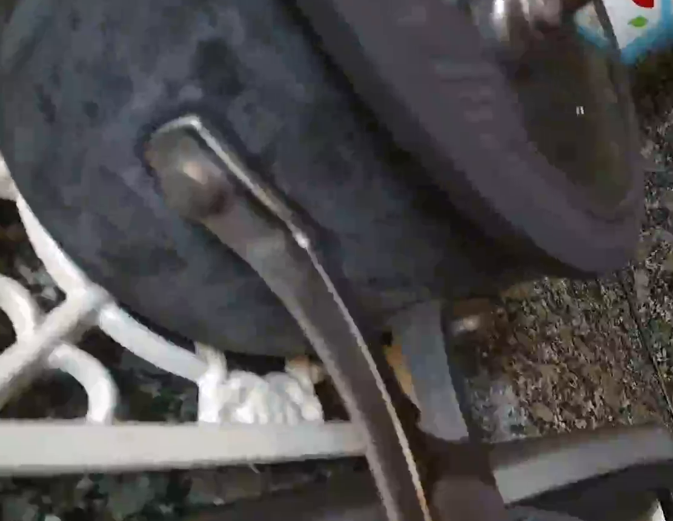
Question: Tell me the distance from the viewpoint to pixel <82, 180>. Reply in plain English.
Answer: Maybe 0.118 metres.

Question: From where this photo was taken, how far away is pixel <85, 2>? Reply in plain English.
Answer: That's 0.104 metres.

Question: What's the 3D distance pixel <85, 2> to pixel <239, 231>? Reply in plain English.
Answer: I get 0.047 metres.

Question: is pixel <383, 71> closer than 0.04 metres to the camera
(yes/no)
Answer: No

Question: What's the range from the camera to pixel <624, 357>? Reply in plain English.
Answer: 0.393 metres, roughly.

